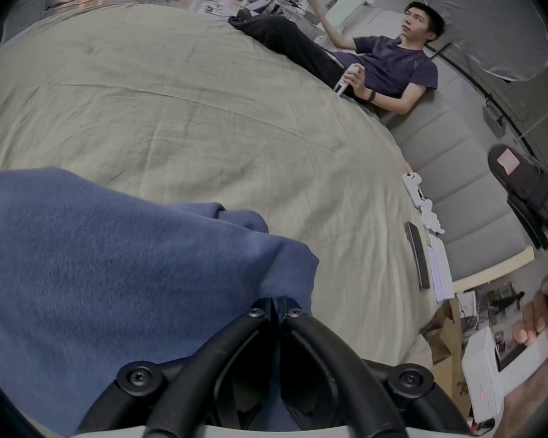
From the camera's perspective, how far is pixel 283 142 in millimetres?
244

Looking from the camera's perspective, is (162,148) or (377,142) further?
(377,142)

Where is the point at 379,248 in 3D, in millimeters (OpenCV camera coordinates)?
(163, 47, 267)

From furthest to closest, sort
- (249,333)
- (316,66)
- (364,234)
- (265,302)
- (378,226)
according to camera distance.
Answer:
(316,66) > (378,226) > (364,234) > (265,302) > (249,333)

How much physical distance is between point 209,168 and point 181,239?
0.085 m

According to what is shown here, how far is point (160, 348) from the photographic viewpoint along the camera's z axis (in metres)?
0.085

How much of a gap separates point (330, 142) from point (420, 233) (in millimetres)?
360

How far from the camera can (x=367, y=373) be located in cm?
4.4

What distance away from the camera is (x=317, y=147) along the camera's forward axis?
0.290 meters

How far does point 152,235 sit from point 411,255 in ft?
1.458

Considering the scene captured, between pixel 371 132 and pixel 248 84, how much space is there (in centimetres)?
48.4

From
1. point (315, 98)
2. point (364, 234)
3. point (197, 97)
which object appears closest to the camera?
point (197, 97)

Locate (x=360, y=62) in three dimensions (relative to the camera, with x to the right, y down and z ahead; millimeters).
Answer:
(383, -698, 603)

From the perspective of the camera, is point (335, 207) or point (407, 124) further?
point (407, 124)

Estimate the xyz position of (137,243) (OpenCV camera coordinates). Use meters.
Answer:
(-0.077, 0.014, 0.090)

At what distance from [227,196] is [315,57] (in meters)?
0.679

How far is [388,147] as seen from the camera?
610mm

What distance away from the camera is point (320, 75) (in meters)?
0.562

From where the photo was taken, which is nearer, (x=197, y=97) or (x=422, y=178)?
(x=197, y=97)

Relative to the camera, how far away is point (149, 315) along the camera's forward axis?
0.086 meters

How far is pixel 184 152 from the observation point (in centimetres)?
15.6

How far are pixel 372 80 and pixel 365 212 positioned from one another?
0.733 metres

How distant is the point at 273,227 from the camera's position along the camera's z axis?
17.7 centimetres
